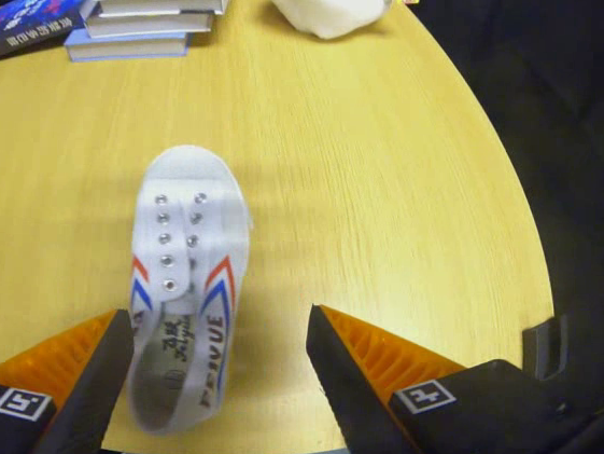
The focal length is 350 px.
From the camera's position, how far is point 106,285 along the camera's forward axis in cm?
24.4

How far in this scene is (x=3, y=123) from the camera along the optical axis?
296 mm

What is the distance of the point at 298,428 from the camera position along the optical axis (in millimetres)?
213

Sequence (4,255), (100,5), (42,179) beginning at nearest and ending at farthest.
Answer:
(4,255) < (42,179) < (100,5)

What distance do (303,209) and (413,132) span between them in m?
0.154

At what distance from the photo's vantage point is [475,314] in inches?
10.21

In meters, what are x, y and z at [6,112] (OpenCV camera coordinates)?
(-0.361, -0.154, 0.303)

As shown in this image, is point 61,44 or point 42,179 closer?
point 42,179

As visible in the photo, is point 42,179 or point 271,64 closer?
point 42,179

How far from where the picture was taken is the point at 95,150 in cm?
29.6

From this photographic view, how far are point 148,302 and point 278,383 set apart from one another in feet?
0.364

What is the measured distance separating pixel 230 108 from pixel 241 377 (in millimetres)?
282

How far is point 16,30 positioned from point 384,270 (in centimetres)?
56.4

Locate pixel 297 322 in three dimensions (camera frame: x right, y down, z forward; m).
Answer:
(0.000, 0.080, 0.249)

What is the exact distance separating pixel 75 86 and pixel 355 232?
1.218 ft

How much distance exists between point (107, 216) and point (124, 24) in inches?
10.66

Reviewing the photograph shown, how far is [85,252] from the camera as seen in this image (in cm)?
25.3

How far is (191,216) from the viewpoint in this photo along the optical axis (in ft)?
0.761

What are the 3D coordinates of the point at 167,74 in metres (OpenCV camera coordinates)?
(-0.149, -0.199, 0.348)

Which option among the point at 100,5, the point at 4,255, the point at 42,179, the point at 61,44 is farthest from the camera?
the point at 61,44

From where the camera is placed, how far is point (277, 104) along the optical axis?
339 mm

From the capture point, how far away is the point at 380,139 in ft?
1.078

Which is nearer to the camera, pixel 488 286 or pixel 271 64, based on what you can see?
pixel 488 286
